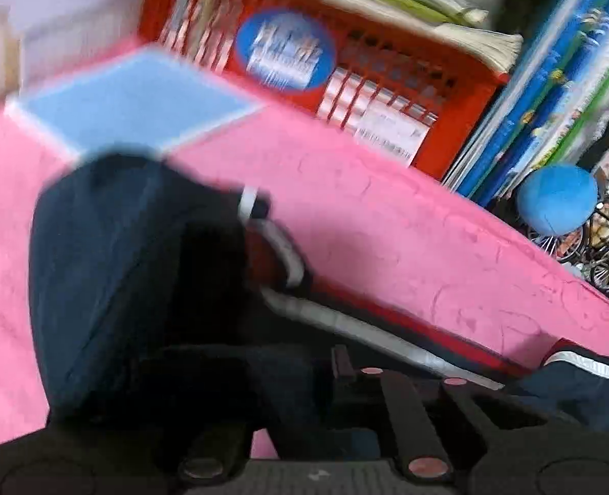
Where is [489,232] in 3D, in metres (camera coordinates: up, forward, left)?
(0.015, 0.321, -0.168)

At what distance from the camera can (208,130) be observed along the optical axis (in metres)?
0.297

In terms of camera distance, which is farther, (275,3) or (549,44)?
(275,3)

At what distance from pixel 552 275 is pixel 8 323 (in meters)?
0.418

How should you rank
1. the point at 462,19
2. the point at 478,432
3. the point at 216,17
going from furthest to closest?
the point at 216,17 → the point at 462,19 → the point at 478,432

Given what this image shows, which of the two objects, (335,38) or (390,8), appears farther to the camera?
(335,38)

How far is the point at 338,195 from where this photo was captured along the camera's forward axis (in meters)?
0.290

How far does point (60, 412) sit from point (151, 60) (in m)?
0.385

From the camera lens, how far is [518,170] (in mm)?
299

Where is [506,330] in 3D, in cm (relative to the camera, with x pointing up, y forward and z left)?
(-6.0, 24.9, -14.8)

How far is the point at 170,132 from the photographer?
27.9cm

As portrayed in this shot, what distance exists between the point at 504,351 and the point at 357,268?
12.0cm

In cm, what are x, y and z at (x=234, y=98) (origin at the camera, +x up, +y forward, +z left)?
(14.3, 34.4, 6.7)

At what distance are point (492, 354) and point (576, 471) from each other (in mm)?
197

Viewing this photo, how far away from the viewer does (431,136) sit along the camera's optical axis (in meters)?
0.298

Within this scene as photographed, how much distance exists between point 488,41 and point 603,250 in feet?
0.916

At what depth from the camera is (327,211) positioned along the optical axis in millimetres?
272

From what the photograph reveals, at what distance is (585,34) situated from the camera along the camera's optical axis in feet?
0.690

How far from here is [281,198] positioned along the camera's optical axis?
0.265 metres

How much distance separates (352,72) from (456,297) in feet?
0.649

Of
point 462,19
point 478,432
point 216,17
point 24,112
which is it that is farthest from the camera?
point 216,17

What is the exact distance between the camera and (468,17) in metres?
0.196

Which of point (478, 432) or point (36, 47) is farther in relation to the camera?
point (36, 47)
